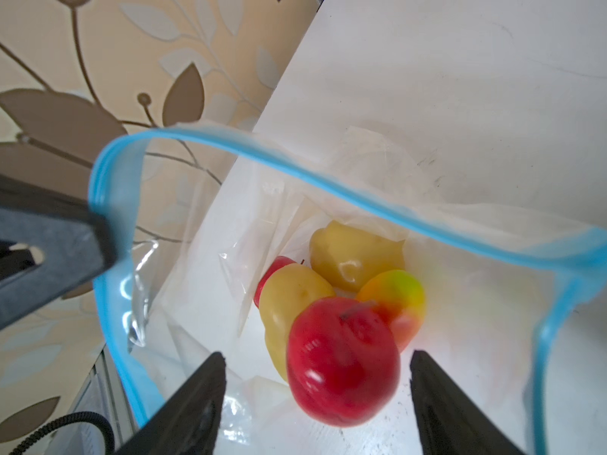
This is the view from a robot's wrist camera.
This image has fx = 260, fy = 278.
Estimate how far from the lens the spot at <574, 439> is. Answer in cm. about 14.6cm
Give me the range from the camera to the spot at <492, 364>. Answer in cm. about 17.7cm
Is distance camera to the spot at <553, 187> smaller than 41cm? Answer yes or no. yes
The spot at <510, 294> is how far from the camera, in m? about 0.181m
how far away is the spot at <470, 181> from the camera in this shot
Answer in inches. about 8.6in
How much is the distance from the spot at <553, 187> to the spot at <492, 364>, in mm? about 132mm
